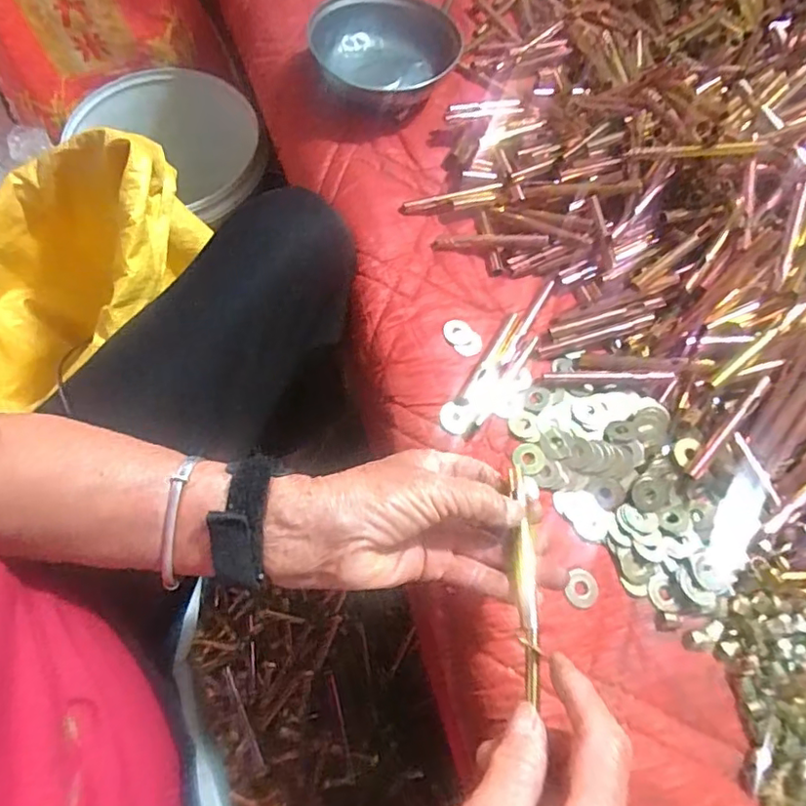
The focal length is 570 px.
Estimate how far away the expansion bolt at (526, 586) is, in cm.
30.7
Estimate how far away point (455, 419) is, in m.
0.403
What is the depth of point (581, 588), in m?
0.356
